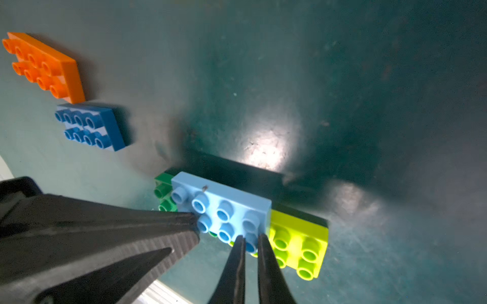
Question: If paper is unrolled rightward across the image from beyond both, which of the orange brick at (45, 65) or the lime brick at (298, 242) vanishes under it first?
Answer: the orange brick

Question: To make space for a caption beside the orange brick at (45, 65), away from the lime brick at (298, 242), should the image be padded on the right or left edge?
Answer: left

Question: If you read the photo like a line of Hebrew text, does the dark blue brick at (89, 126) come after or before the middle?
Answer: after

